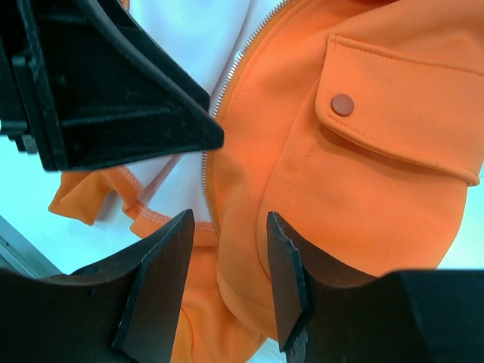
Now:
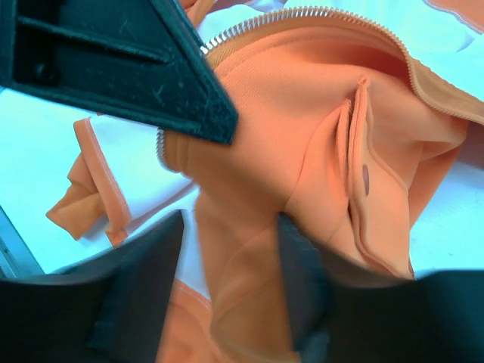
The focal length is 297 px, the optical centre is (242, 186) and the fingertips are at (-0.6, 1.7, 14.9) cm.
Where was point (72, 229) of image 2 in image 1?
[82, 216]
